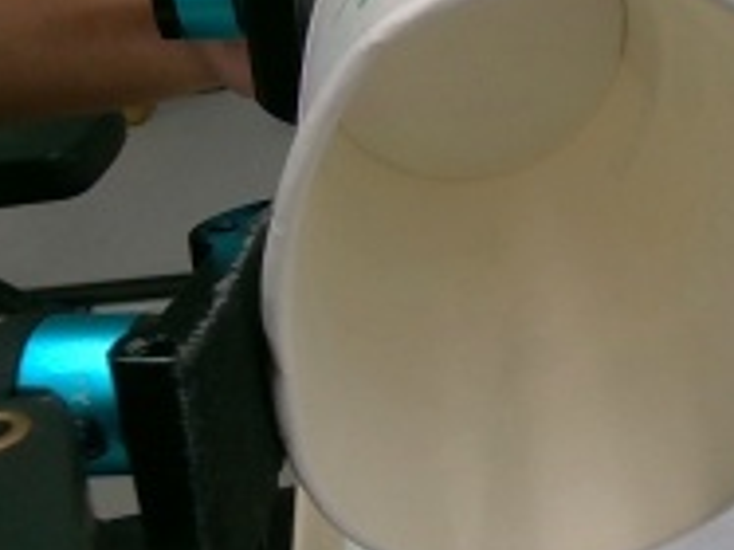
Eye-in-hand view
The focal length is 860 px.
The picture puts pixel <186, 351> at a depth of 0.073 m.
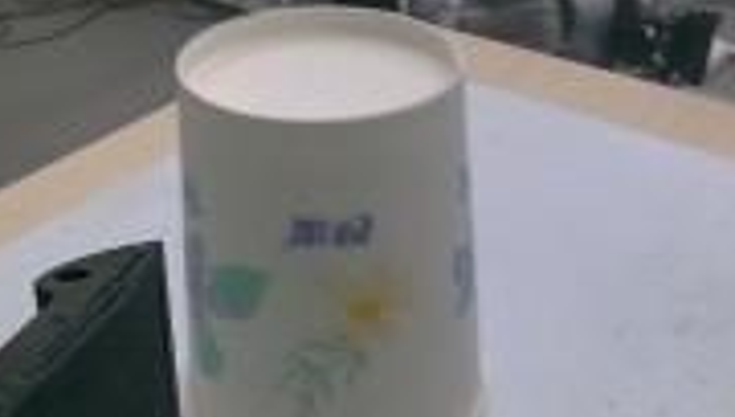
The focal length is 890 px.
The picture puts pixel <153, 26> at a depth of 2.358 m.
